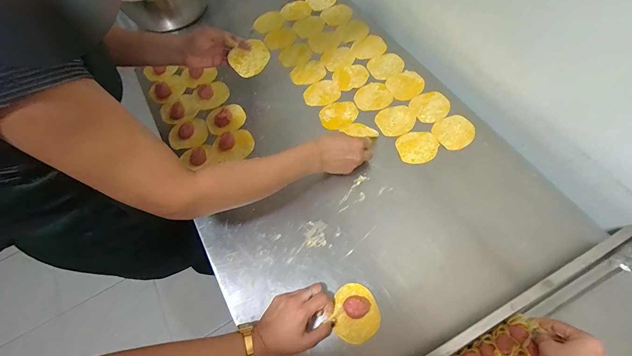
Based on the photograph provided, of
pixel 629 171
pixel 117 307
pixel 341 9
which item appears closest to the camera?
pixel 629 171

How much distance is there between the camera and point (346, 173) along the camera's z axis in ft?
1.823

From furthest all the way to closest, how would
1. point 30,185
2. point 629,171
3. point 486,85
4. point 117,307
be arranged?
point 117,307, point 486,85, point 629,171, point 30,185

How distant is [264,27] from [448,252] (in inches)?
26.92

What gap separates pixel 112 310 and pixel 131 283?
157 mm

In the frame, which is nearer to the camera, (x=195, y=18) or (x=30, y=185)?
(x=30, y=185)

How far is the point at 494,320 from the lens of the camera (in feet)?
1.356

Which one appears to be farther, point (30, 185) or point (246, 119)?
point (246, 119)

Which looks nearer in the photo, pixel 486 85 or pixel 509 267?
pixel 509 267

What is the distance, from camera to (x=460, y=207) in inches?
21.46

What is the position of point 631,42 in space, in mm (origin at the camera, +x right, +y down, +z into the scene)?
(473, -204, 453)

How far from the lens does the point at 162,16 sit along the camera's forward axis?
792 millimetres

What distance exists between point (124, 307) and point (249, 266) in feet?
4.042

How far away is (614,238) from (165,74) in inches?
35.98

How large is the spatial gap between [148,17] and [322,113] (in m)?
0.542

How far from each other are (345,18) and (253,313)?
2.375 feet

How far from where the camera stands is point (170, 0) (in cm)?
75.9

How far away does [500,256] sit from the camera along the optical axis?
0.501 metres

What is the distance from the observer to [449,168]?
580 mm

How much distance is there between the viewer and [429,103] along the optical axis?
2.134 ft

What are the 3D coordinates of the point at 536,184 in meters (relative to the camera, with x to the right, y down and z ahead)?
(0.399, 0.012, 0.547)

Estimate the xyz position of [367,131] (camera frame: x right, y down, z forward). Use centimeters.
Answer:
(10.7, -9.5, 62.7)

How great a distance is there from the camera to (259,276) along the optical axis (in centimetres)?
51.5
